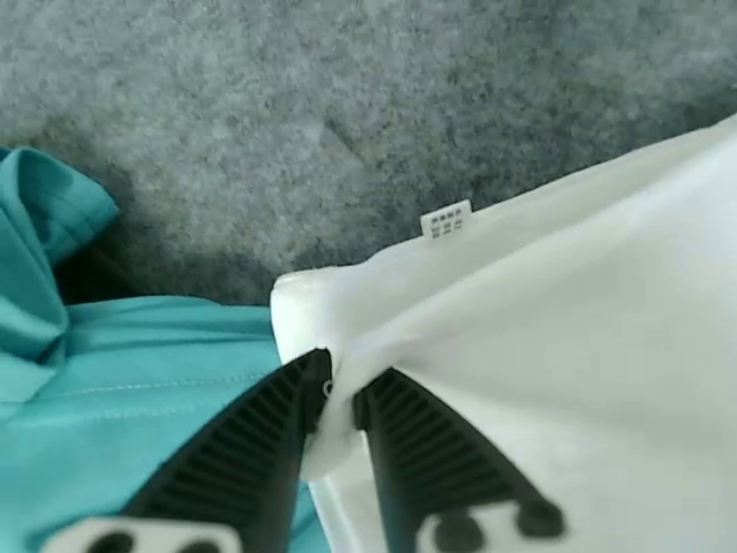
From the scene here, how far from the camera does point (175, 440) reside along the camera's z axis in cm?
13.7

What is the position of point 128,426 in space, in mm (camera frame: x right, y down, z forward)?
(-61, 39, 135)

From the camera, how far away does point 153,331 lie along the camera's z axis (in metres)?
0.14

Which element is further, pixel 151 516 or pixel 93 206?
pixel 93 206

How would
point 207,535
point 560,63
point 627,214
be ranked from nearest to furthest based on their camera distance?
1. point 207,535
2. point 627,214
3. point 560,63

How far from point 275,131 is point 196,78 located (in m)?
0.04

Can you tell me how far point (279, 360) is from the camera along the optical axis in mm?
149

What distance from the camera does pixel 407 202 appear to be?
0.17 m

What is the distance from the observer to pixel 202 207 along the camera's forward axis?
0.18 meters

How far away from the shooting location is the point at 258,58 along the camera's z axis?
178 mm

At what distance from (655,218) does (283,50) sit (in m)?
0.13

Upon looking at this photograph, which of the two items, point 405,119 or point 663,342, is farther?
point 405,119

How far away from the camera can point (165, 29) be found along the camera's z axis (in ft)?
0.61

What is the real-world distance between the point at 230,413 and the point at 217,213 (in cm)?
9.5

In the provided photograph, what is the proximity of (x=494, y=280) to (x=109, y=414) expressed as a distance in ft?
0.35

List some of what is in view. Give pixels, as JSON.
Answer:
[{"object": "small label", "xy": [447, 219]}]

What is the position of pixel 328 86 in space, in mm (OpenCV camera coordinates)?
(-12, -63, 173)

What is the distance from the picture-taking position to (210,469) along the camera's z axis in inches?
3.54
